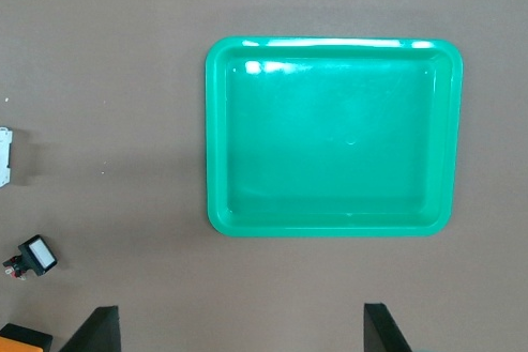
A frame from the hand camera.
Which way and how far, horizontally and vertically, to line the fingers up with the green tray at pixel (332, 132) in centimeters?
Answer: 10.1 to the right, then 5.2 up
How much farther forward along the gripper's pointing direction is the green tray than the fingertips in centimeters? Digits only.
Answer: 41.4
